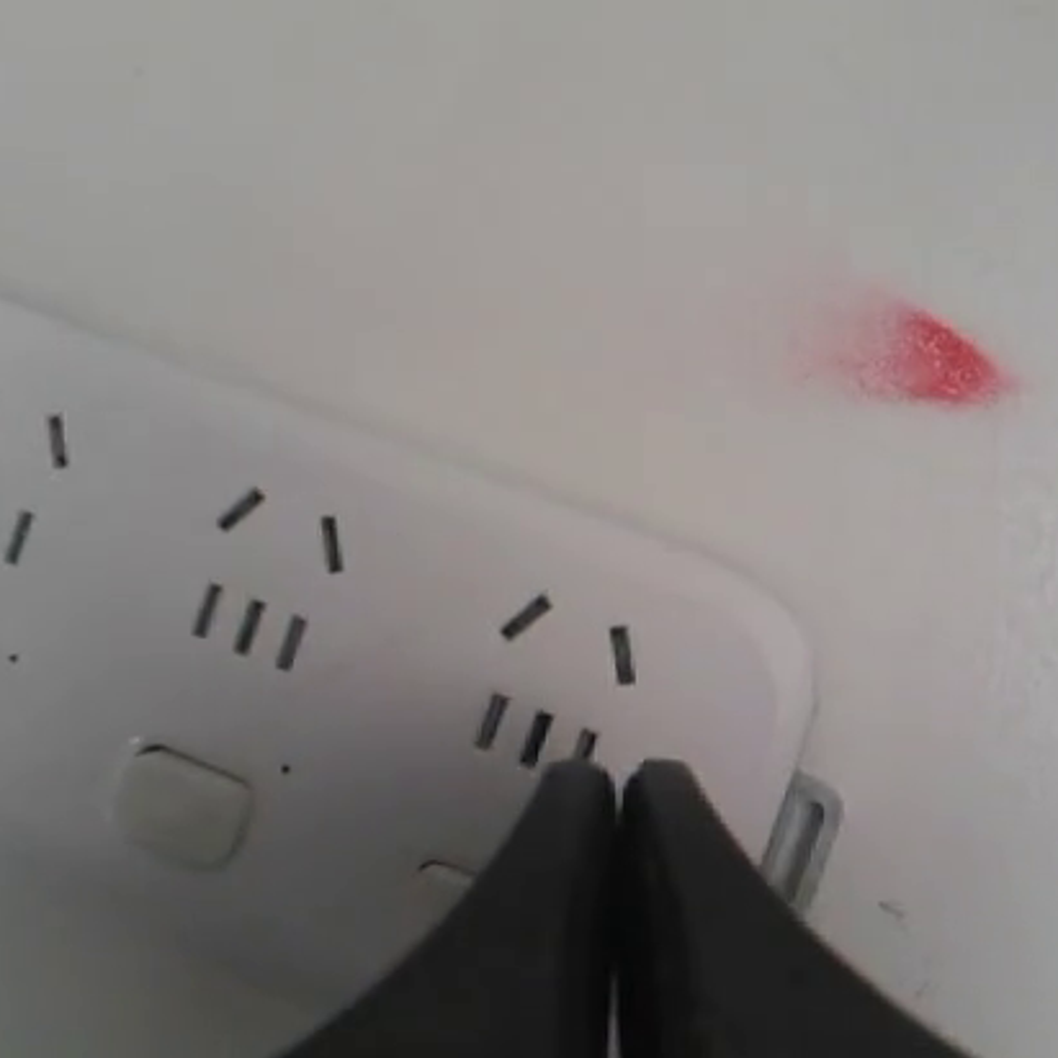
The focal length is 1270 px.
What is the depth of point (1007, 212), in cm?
18.0
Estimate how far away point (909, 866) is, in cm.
18.1
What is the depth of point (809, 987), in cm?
7.7
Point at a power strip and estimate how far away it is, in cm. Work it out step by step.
Location: (91, 577)
Endpoints: (137, 908), (317, 418)
Size in the image = √((317 − 137)² + (908 − 418)²) = 522 px
Physical size ≈ 7.2 cm
Distance = focal length × physical size ÷ size in the image = 1270 × 7.2 ÷ 522 = 17.5 cm
